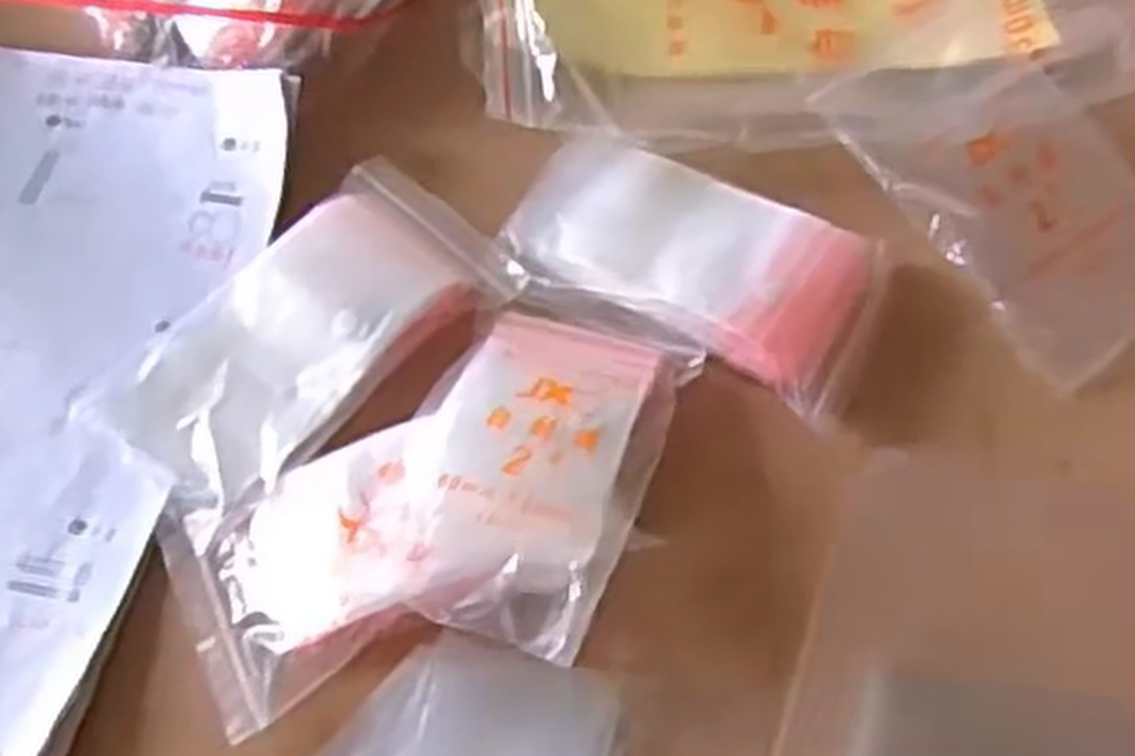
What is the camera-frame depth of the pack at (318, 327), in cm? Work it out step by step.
Edge pixels: (169, 515), (487, 244)
Real span across the view ≈ 15.5 cm
Span in pixels = √((487 − 169)² + (515 − 244)²) = 418 px
Focal length ≈ 1250 px
Depth = focal length × real span ÷ span in pixels = 1250 × 15.5 ÷ 418 = 46.4 cm
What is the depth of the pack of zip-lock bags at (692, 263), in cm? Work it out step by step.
Edge pixels: (533, 182), (863, 351)
Real span across the view ≈ 14.0 cm
Span in pixels = √((863 − 533)² + (351 − 182)²) = 371 px
Depth = focal length × real span ÷ span in pixels = 1250 × 14.0 ÷ 371 = 47.2 cm
